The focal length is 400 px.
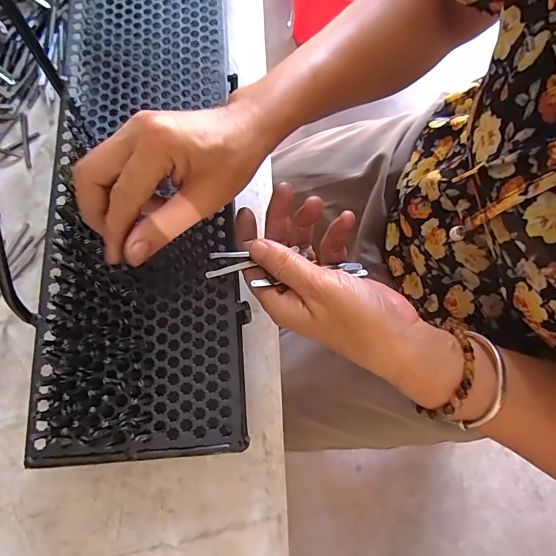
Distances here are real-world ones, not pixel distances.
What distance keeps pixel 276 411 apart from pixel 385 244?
0.199 metres

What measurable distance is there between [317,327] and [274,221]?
0.087 m

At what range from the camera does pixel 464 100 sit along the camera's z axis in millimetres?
394

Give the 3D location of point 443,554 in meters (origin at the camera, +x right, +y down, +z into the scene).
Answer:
(0.343, 0.573, 0.852)

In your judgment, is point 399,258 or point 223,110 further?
point 399,258

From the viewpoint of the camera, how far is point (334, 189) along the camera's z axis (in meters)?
0.445

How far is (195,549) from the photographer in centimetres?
30.5

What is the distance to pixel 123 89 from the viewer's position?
0.346 meters

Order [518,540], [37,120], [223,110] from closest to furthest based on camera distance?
[223,110] < [37,120] < [518,540]

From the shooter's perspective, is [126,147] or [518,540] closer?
[126,147]

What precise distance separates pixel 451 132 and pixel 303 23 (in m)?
1.006

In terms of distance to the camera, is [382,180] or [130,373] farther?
[382,180]

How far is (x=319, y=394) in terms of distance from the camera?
0.400 m

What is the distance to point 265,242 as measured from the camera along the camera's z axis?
26.6 cm

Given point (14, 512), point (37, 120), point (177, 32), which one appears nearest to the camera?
point (14, 512)

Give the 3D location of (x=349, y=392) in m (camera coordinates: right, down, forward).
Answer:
(0.070, 0.112, 0.399)

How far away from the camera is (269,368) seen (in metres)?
0.346

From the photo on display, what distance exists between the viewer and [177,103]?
34.2cm

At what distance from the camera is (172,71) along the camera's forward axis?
354mm

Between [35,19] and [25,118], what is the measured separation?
116mm

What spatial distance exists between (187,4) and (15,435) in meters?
0.409

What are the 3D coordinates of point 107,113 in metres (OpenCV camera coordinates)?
(-0.145, -0.140, 0.337)

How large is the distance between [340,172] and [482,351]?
0.255 m
